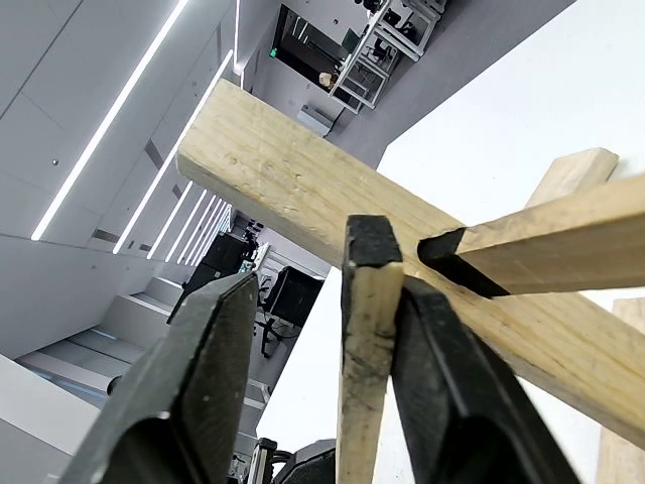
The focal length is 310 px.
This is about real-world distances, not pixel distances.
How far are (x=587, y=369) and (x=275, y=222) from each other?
0.11 m

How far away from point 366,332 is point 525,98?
406mm

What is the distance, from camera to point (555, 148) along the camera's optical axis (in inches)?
10.85

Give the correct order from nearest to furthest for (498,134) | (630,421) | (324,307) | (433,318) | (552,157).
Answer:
(433,318), (630,421), (552,157), (498,134), (324,307)

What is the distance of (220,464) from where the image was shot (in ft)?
0.22

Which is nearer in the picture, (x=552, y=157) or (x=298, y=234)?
(x=298, y=234)

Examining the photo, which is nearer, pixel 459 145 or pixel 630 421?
pixel 630 421

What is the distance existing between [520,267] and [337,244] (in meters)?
0.05

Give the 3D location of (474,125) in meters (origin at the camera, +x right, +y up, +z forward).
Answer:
(0.215, 0.189, 0.430)

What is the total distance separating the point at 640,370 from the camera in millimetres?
96

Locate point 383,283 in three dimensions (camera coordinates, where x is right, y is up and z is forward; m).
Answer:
(0.015, -0.005, 0.071)

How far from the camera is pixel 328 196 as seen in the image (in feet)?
0.34

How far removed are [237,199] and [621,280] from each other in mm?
100

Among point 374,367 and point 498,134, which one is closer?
point 374,367

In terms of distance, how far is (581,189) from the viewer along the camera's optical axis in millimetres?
210

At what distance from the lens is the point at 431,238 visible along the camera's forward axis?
9.8 cm

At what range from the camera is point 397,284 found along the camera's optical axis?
71 millimetres

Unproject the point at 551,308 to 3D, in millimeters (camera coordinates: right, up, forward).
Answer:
(74, -15, 98)

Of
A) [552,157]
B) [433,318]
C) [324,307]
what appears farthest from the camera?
[324,307]

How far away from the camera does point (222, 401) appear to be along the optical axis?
0.216 ft

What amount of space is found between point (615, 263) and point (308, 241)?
7.5 centimetres

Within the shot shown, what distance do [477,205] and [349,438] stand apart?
1.061ft

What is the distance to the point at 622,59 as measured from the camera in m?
0.25
